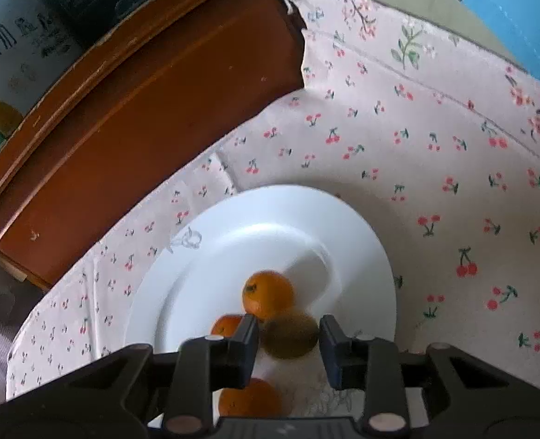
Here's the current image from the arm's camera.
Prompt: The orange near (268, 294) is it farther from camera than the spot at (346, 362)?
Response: yes

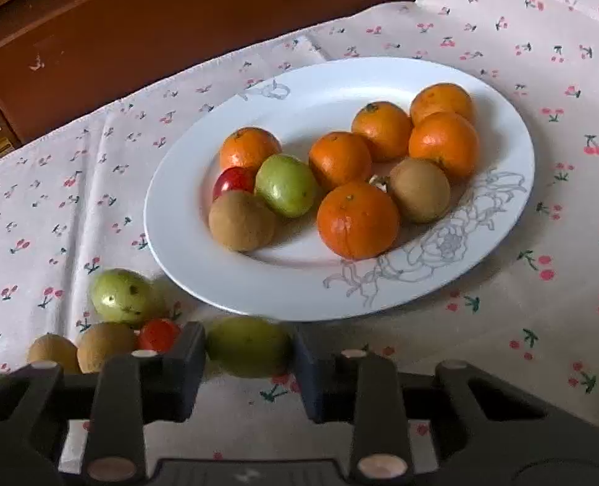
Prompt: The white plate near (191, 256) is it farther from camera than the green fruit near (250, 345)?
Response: yes

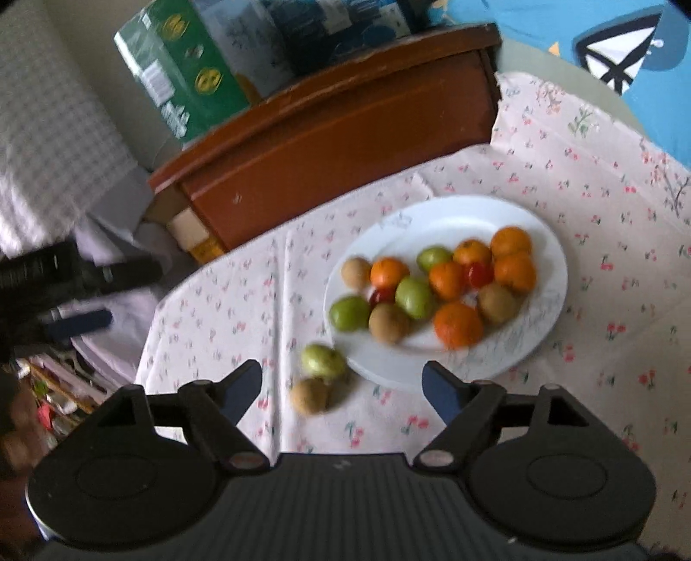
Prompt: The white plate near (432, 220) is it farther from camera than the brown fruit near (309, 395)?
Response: yes

